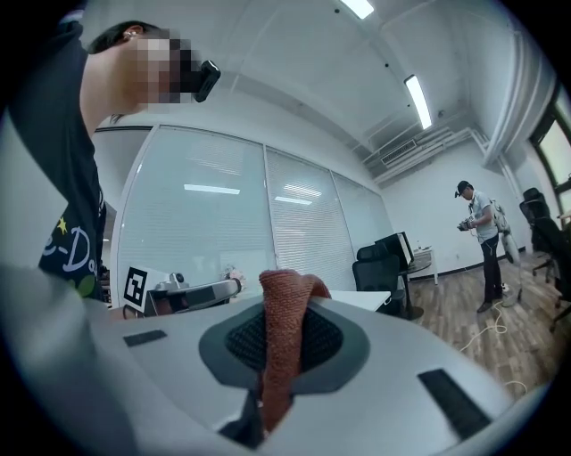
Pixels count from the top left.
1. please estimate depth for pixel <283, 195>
Approx. 1.31 metres.
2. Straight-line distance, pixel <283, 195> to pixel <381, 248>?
Approx. 1.15 metres.
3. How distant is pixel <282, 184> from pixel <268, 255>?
Approx. 0.73 metres.
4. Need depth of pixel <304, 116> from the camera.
Approx. 2.11 metres.
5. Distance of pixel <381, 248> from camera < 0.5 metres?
No.
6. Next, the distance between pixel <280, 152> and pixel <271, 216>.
Approx. 0.89 metres.
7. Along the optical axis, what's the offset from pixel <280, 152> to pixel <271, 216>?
Approx. -0.36 metres.
